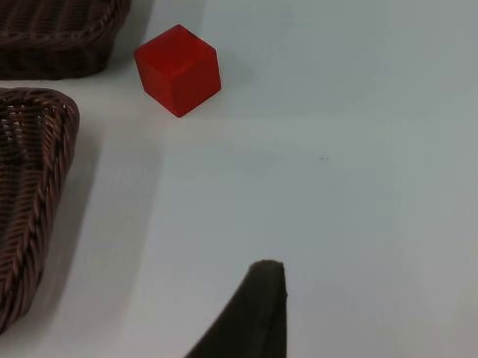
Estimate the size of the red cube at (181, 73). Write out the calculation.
Physical span: about 6.7 cm
Edge pixels: (159, 35), (200, 104)
Apparent span = sqrt((200 - 159)^2 + (104 - 35)^2) = 80 px
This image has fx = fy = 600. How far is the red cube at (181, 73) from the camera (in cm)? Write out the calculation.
Distance from the camera = focal length * physical span / apparent span = 600 * 6.7 / 80 = 50.2 cm
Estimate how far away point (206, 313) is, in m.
0.403
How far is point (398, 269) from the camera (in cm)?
42.3
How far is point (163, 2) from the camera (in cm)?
61.9
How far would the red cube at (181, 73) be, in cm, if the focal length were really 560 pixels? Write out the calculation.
Distance from the camera = focal length * physical span / apparent span = 560 * 6.7 / 80 = 46.9 cm
